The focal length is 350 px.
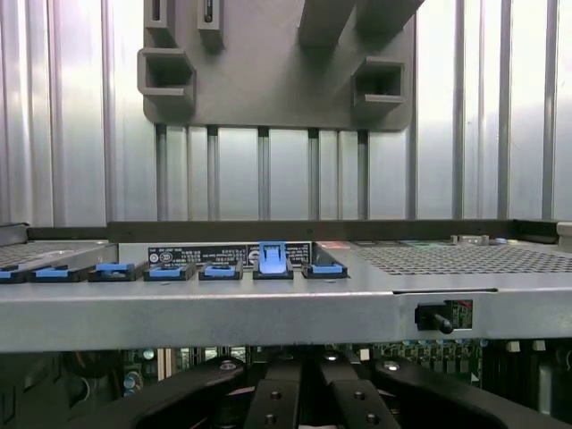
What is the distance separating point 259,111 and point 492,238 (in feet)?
0.68

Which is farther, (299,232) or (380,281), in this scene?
(299,232)

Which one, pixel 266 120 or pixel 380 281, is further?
pixel 266 120

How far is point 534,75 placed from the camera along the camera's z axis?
291 millimetres

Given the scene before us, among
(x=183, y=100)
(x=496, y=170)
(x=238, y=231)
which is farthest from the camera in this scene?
(x=496, y=170)

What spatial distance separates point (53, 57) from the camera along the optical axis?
10.41 inches

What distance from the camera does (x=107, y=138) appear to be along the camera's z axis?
270 mm

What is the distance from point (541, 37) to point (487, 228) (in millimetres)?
169

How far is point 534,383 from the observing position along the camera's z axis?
276 millimetres

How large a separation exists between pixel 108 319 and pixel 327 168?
0.684 feet

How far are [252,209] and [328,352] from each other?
0.18 m

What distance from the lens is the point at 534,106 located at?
11.49 inches

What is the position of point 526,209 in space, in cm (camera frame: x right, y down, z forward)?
(20.4, -0.8, 29.4)

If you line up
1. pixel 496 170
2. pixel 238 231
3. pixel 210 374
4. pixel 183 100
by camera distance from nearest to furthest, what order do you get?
pixel 210 374 < pixel 183 100 < pixel 238 231 < pixel 496 170

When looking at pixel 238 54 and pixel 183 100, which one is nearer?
pixel 183 100

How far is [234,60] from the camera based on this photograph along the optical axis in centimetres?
27.1

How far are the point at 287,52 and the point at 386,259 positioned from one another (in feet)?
0.60

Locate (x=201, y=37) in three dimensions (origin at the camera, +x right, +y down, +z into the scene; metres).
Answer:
(-0.061, -0.132, 0.254)

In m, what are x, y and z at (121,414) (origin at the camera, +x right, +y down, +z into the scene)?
(-0.036, 0.044, 0.077)

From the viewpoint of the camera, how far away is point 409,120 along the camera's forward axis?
284 millimetres

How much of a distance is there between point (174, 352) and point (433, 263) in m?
0.19

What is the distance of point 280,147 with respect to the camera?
0.28 metres

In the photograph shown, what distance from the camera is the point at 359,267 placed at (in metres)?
0.16
